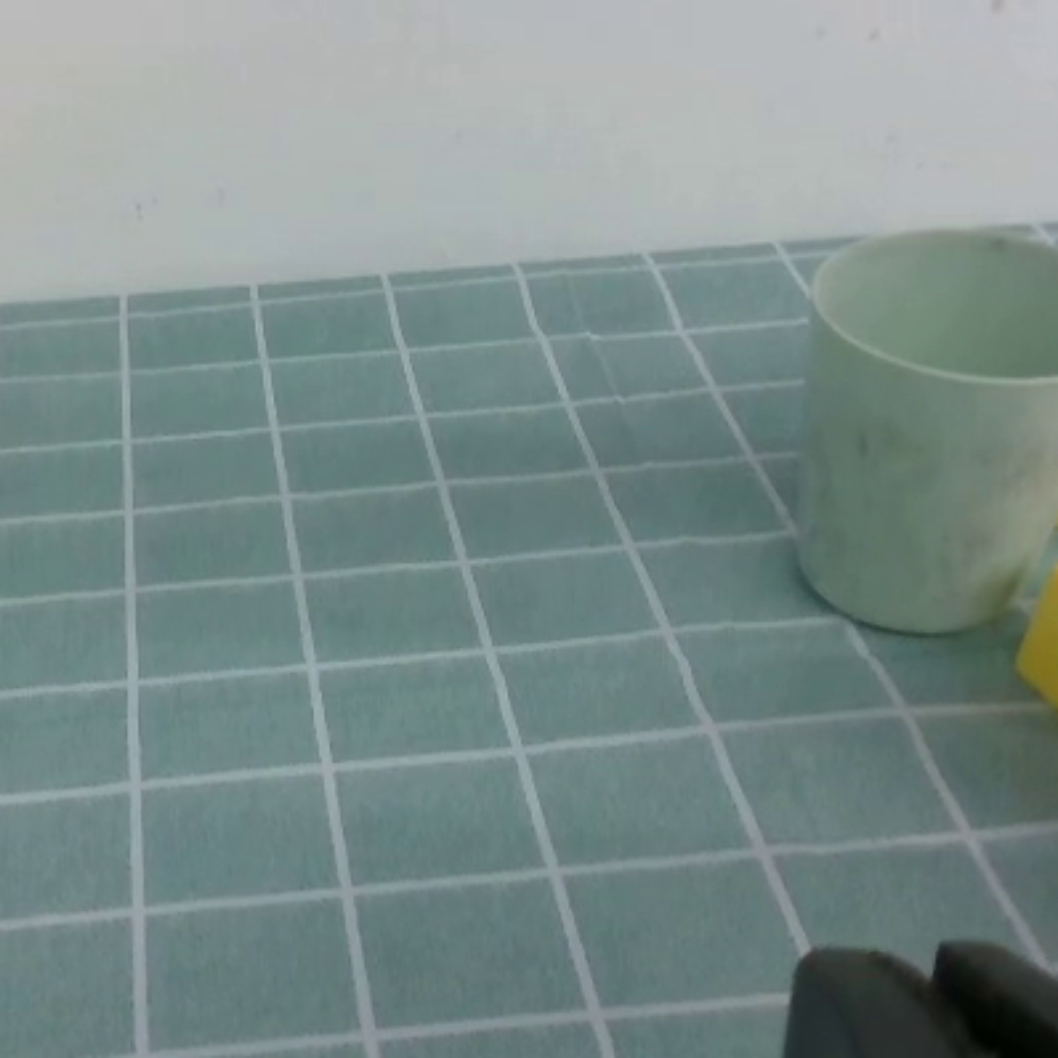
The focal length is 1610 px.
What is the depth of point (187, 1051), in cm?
34.9
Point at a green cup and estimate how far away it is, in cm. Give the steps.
Pixel: (971, 352)
Endpoints: (953, 629), (983, 231)
Apparent size = sqrt((983 - 953)^2 + (629 - 231)^2) = 399 px
True size ≈ 10.6 cm
Depth = focal length * true size / apparent size = 1610 * 10.6 / 399 = 42.8 cm
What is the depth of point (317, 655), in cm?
45.0
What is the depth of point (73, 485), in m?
0.523
